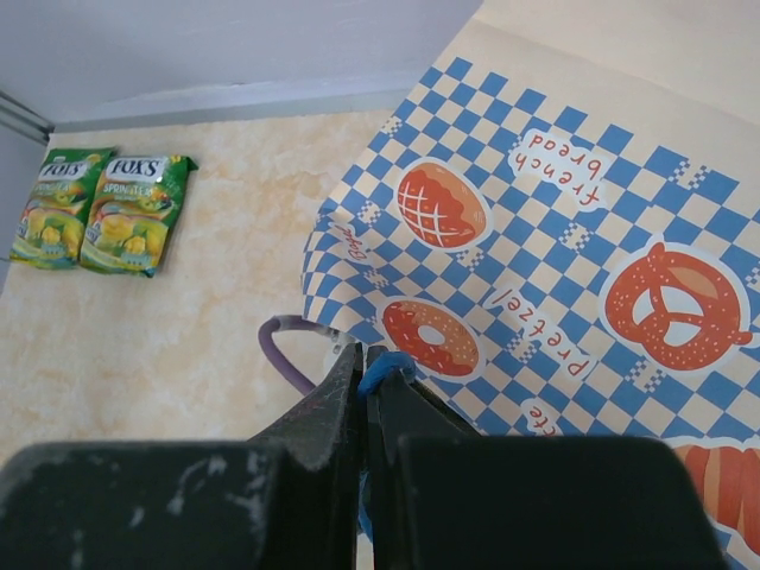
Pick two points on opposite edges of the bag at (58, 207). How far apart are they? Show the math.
True span ~ 16.3 cm
Edges: (39, 267), (78, 150)
Span in the image = sqrt((78 - 39)**2 + (267 - 150)**2) = 123 px
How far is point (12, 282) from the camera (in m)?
0.624
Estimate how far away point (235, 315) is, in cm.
46.9
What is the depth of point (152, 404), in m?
0.486
